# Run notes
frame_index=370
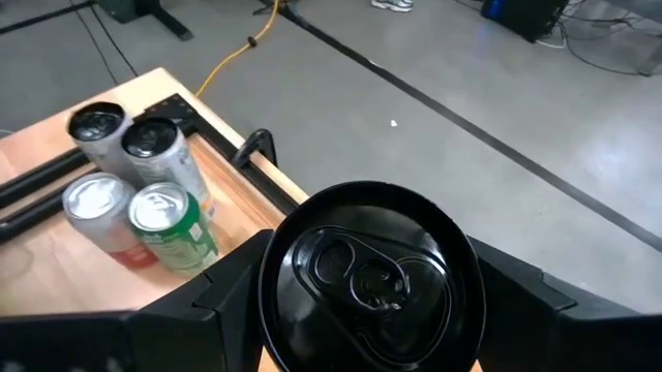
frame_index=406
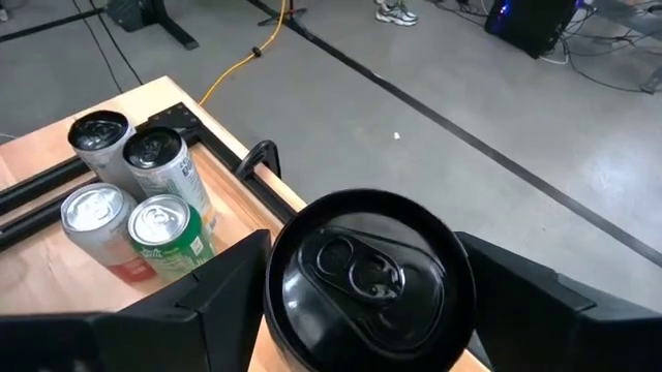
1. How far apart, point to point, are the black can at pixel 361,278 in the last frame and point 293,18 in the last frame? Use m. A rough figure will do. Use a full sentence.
Measured point to point, the black can at pixel 361,278 in the last frame and point 293,18 in the last frame are 2.6 m apart.
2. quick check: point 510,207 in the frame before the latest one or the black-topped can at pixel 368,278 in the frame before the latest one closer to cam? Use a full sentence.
In the comparison between point 510,207 in the frame before the latest one and the black-topped can at pixel 368,278 in the frame before the latest one, the closer to the camera is the black-topped can at pixel 368,278 in the frame before the latest one.
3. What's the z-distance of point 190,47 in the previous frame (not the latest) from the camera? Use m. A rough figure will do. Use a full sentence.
The distance from the camera to point 190,47 in the previous frame (not the latest) is 2.0 m.
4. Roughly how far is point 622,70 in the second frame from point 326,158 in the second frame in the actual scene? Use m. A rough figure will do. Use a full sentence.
The distance separating point 622,70 in the second frame and point 326,158 in the second frame is roughly 2.2 m.
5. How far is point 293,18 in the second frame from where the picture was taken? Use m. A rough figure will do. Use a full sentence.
Point 293,18 in the second frame appears at a camera distance of 2.4 m.
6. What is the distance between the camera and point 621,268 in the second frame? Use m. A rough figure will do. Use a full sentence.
The estimated depth of point 621,268 in the second frame from the camera is 1.4 m.
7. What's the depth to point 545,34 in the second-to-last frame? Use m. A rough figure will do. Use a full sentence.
From where the picture was taken, point 545,34 in the second-to-last frame is about 2.3 m away.
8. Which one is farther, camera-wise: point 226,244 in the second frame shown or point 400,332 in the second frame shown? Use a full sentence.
For point 226,244 in the second frame shown versus point 400,332 in the second frame shown, the deeper object is point 226,244 in the second frame shown.
